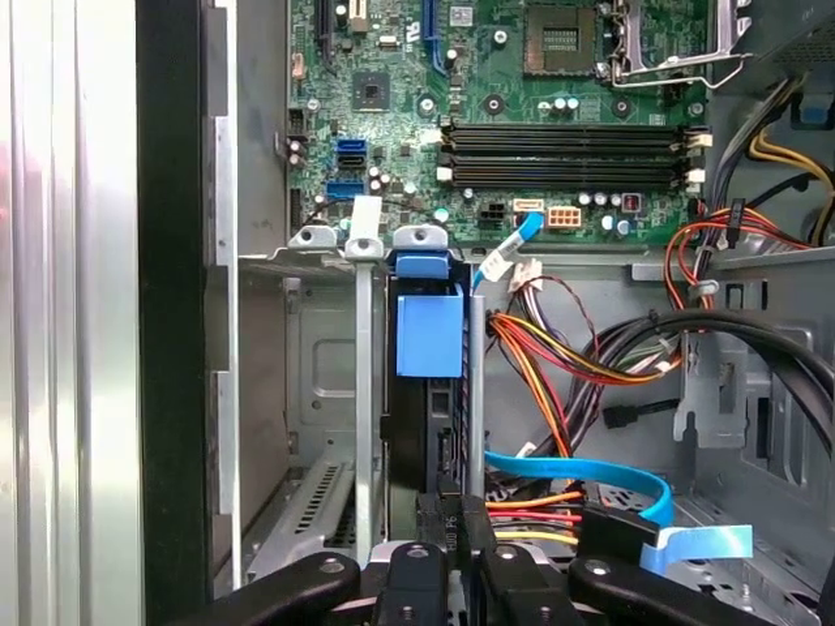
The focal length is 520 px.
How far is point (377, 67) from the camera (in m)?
0.30
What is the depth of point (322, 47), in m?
0.30
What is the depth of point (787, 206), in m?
0.32
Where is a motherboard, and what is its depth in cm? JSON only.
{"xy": [476, 114], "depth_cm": 30.5}
